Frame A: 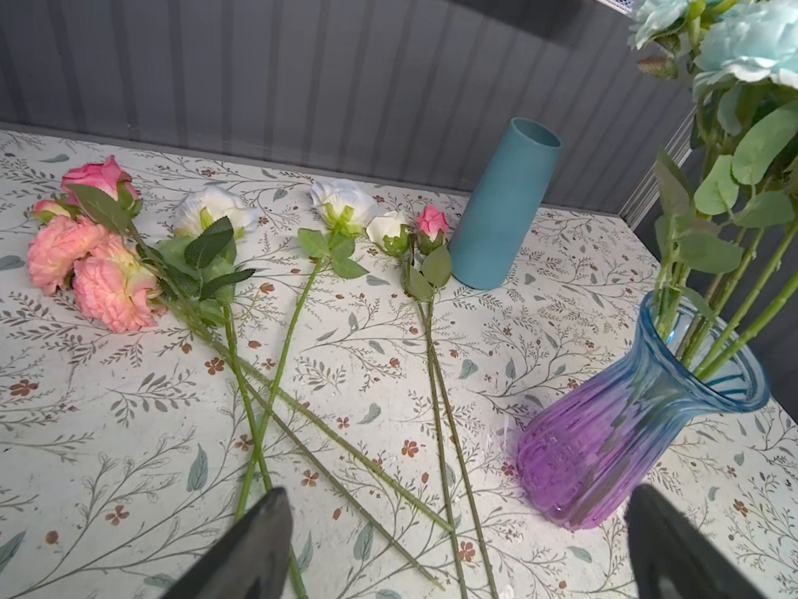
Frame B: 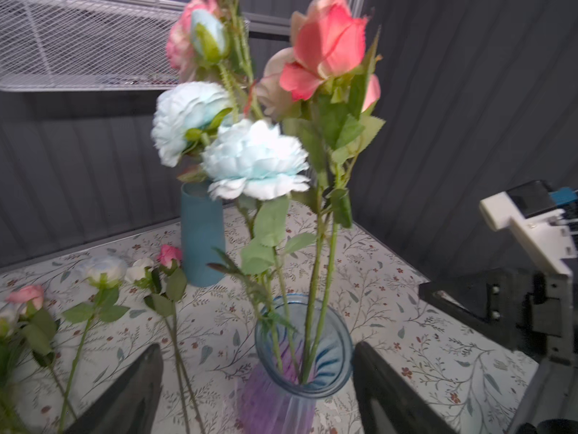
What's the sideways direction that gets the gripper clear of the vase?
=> right
